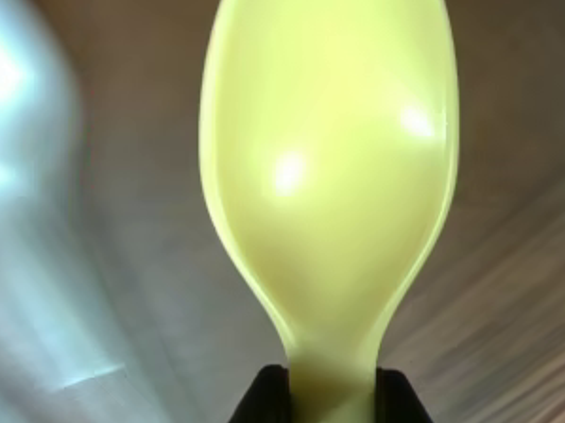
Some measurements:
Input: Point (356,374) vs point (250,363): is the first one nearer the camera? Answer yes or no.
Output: yes
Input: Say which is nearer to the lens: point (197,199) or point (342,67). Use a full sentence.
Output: When point (197,199) and point (342,67) are compared by distance to the camera, the closer is point (342,67).
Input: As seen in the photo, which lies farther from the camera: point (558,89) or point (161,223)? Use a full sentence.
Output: Of point (558,89) and point (161,223), the one farther from the camera is point (161,223).
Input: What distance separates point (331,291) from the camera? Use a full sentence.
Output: Seen from the camera, point (331,291) lies at a depth of 9.3 centimetres.
